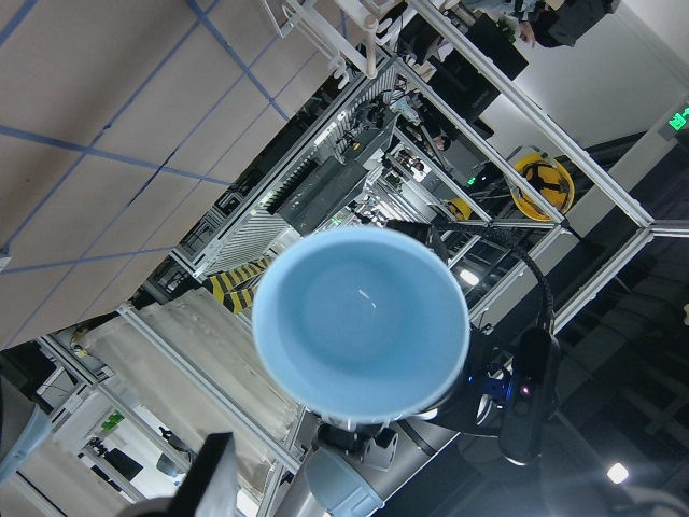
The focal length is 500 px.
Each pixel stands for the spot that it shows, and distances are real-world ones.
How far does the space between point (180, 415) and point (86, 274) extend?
1.557 meters

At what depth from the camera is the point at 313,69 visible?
3.905ft

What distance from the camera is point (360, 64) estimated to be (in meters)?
0.859

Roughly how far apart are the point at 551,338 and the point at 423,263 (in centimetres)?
13.8

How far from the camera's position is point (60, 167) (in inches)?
25.95

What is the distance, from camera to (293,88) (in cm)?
117.6

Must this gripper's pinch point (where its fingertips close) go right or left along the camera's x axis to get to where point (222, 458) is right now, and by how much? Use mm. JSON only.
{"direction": "left", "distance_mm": 45}

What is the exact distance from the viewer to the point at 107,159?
0.740 m

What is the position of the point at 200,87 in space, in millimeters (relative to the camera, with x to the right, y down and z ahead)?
(-236, -278, 804)

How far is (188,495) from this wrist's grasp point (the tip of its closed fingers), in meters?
0.068

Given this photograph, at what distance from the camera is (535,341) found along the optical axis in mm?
345

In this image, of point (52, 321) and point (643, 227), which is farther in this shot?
point (643, 227)

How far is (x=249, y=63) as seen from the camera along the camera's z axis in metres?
0.877

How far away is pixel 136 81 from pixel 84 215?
286 millimetres

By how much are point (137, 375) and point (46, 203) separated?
1.882m

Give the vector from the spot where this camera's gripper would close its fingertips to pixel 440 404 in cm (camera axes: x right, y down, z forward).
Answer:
(5.9, 5.3, 22.3)

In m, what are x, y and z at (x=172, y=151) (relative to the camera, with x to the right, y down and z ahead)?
(-0.317, -0.198, 0.906)

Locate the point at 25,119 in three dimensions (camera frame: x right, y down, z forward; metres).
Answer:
(-0.346, -0.152, 0.535)

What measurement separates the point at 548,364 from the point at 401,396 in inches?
4.63

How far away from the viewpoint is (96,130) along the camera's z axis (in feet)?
2.166

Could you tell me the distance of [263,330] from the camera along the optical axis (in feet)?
0.819

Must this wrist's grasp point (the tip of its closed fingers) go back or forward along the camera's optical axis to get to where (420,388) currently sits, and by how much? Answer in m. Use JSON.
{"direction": "forward", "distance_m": 0.117}

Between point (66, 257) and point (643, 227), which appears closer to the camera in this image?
point (66, 257)

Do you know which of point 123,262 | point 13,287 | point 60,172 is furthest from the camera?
point 123,262

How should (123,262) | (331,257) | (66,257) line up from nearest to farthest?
(331,257) < (66,257) < (123,262)

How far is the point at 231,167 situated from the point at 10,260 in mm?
639
